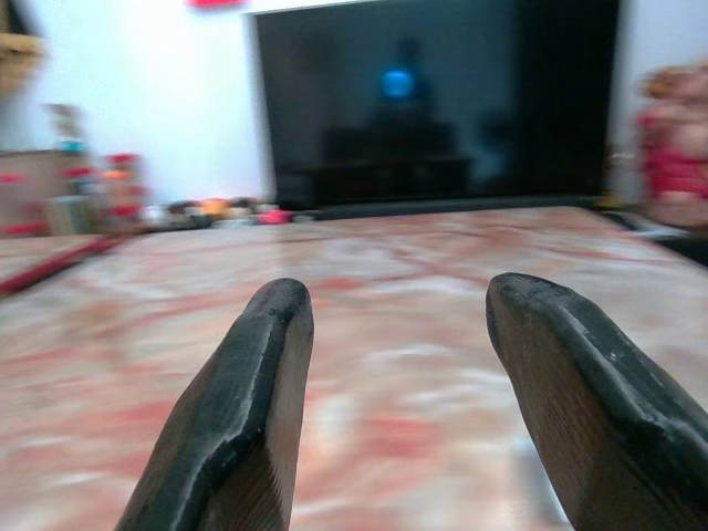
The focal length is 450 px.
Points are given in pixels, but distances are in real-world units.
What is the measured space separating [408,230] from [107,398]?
0.668m

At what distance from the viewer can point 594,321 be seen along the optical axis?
0.071 m

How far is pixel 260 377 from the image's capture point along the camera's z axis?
0.063 m

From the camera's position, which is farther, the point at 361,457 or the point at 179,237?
the point at 179,237

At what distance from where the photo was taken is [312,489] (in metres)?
0.254

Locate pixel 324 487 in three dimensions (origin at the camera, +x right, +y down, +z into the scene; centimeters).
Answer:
(-1.8, 13.0, 25.6)

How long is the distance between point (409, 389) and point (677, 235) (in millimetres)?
816

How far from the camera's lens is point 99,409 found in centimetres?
34.3

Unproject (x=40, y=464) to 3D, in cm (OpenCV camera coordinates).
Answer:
(-20.4, 13.1, 28.6)

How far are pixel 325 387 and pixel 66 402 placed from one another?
20.9cm

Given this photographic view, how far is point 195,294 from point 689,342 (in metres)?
0.558

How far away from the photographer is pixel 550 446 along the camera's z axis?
0.076m

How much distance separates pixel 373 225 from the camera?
0.975 metres

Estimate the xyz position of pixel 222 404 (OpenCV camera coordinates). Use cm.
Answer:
(-1.8, 1.9, 6.0)

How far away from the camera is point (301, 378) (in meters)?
0.088

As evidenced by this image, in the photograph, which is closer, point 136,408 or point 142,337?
point 136,408

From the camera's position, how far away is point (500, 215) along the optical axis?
1004 millimetres

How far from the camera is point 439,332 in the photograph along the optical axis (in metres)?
0.445

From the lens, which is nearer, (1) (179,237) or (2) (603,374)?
(2) (603,374)

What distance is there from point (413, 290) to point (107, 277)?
1.800 feet

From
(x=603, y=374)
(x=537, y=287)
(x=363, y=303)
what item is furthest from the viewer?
(x=363, y=303)

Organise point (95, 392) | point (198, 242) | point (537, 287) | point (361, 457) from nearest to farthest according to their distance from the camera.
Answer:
1. point (537, 287)
2. point (361, 457)
3. point (95, 392)
4. point (198, 242)

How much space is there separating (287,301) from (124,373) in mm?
380
